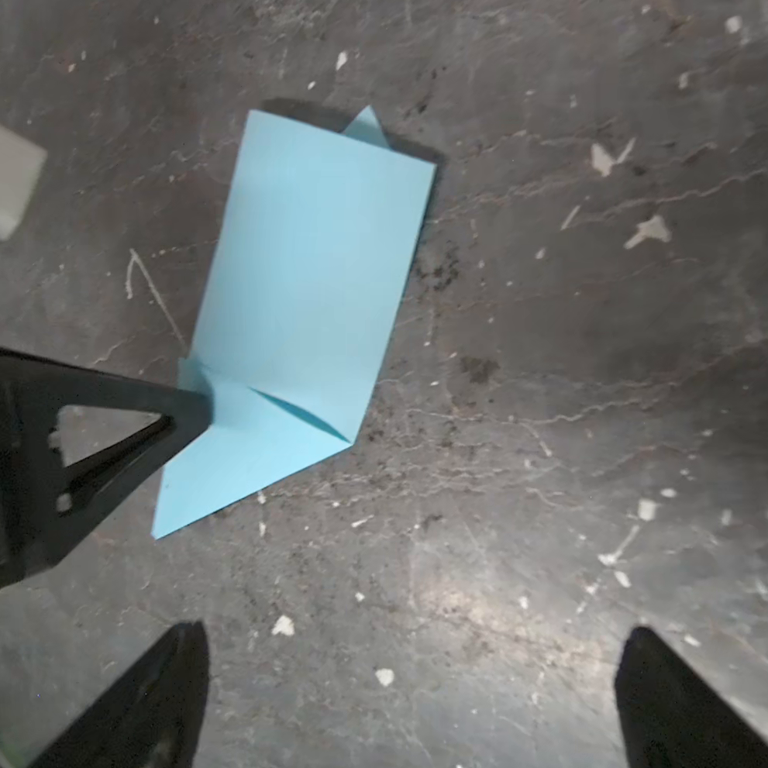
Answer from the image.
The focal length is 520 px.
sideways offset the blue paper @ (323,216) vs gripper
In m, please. left by 0.033 m
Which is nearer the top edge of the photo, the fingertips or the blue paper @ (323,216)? the blue paper @ (323,216)
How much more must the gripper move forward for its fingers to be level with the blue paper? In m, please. 0.146 m
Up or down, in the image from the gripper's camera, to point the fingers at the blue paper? up
